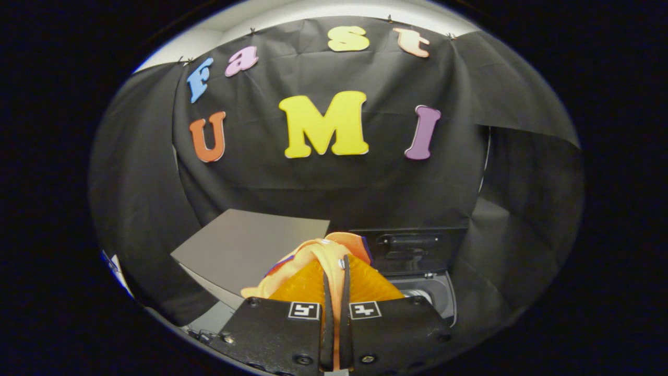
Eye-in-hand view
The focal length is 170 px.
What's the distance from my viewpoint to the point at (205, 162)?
0.76 metres

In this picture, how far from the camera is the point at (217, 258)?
0.28 metres

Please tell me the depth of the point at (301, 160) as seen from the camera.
0.71 metres

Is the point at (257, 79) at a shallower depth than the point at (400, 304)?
no

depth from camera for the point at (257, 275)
0.26 metres

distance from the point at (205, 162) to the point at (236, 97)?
0.48 metres

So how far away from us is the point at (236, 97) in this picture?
0.59 metres

